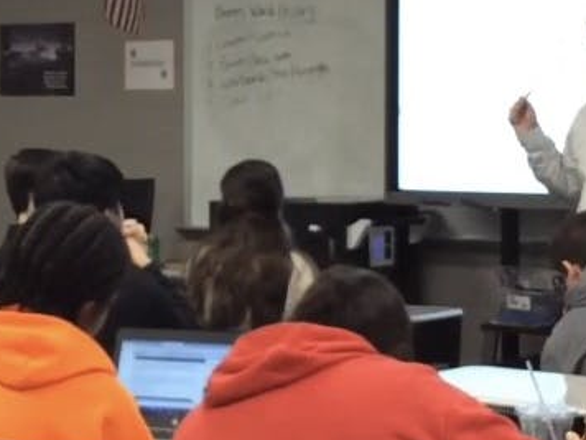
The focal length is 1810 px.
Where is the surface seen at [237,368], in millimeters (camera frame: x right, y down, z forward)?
(-76, 203, 2497)

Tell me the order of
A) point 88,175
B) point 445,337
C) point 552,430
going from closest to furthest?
point 552,430
point 88,175
point 445,337

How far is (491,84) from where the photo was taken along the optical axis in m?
6.80

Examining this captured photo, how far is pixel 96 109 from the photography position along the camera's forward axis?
8.06 meters

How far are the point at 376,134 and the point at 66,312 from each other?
431cm

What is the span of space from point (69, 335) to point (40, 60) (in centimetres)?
558

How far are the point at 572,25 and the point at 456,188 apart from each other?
762 millimetres

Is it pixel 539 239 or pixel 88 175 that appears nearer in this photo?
pixel 88 175

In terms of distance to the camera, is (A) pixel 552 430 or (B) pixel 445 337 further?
(B) pixel 445 337

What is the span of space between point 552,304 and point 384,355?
3.76 metres

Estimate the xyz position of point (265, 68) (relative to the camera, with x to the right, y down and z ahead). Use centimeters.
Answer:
(-11, -63, 754)

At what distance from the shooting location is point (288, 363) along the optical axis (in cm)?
247

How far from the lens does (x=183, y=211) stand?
7.80m

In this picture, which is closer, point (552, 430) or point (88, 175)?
point (552, 430)

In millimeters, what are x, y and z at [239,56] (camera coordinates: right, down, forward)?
(-225, -686, 7606)

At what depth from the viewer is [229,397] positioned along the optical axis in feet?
8.20

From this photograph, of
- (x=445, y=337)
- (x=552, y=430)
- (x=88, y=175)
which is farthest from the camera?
(x=445, y=337)

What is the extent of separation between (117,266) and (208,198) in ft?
15.2

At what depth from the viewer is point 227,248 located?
450 centimetres

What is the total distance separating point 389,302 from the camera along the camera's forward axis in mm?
2684

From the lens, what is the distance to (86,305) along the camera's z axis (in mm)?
3056

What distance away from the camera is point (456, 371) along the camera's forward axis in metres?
4.91

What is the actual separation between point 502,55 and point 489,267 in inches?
33.5
